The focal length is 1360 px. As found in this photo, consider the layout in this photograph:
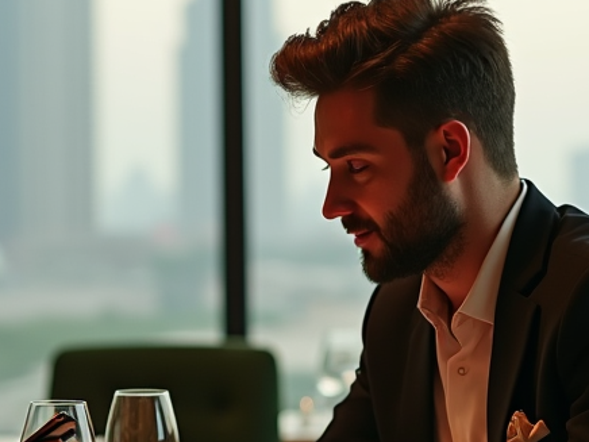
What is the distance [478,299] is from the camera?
1.96 meters

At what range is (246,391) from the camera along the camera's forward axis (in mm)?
3052

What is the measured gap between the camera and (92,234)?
14.9 ft

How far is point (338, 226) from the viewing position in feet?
14.8

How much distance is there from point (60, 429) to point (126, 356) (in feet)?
5.02

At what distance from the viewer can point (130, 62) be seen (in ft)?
15.0

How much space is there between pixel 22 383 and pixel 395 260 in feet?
9.32

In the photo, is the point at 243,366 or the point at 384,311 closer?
the point at 384,311

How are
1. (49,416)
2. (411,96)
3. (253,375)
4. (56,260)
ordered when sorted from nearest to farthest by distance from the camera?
(49,416), (411,96), (253,375), (56,260)

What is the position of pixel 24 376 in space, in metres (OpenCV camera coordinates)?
(-0.91, 0.53, 4.53)

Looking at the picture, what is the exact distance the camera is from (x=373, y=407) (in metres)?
2.11

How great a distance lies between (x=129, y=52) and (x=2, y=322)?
1.01 m

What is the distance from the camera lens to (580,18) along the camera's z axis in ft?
15.0

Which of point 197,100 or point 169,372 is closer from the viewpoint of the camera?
point 169,372

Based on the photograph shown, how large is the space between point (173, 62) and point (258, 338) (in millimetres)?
967

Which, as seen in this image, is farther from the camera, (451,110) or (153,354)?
(153,354)

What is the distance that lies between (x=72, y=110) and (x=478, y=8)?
2.74 meters

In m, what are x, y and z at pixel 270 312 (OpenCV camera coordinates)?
(-0.08, 0.31, 4.54)

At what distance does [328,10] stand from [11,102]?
1.11 metres

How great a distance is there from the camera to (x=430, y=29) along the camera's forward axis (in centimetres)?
195

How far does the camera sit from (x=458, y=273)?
1.98 meters

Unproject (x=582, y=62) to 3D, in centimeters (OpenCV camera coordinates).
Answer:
(93, -51, 459)

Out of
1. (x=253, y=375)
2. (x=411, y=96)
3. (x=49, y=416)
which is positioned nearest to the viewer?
(x=49, y=416)
